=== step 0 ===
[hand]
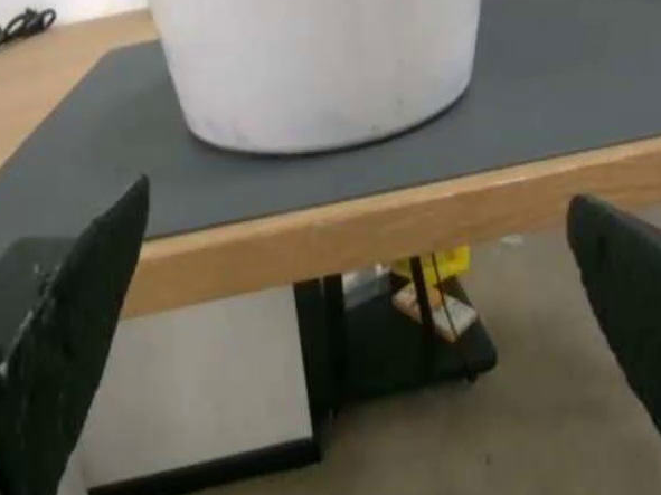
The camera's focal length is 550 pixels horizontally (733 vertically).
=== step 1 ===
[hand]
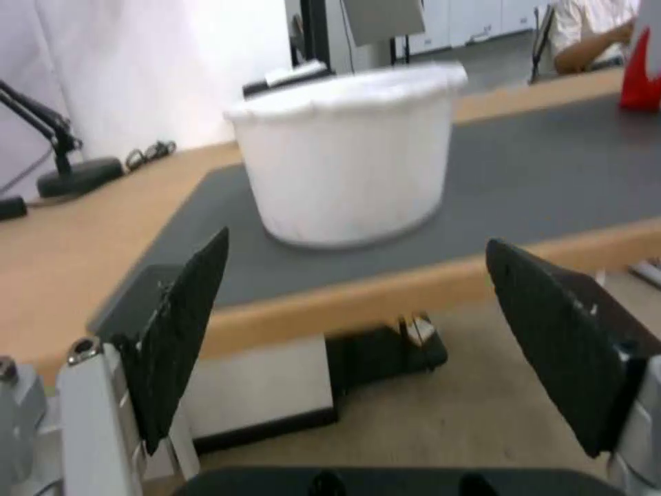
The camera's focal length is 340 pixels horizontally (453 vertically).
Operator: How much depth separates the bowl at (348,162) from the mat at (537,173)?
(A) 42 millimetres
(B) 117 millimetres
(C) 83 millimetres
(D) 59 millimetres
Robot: B
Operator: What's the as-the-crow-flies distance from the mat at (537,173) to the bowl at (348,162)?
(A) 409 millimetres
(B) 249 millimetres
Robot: B
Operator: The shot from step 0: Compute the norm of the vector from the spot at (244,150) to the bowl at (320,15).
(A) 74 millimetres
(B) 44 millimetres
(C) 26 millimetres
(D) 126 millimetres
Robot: A
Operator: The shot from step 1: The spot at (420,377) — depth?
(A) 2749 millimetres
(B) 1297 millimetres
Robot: B
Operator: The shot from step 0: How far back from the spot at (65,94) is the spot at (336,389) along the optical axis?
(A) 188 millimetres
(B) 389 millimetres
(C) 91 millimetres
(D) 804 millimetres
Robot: D
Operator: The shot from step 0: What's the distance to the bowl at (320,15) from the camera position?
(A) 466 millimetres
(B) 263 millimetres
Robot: B
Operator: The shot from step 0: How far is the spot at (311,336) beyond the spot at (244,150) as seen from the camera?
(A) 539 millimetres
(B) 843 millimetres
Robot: B
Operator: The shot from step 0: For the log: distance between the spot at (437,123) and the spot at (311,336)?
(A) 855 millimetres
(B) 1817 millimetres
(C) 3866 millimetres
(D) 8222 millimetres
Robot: A
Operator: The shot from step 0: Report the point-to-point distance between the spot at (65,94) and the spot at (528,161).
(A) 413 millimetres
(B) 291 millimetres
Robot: A
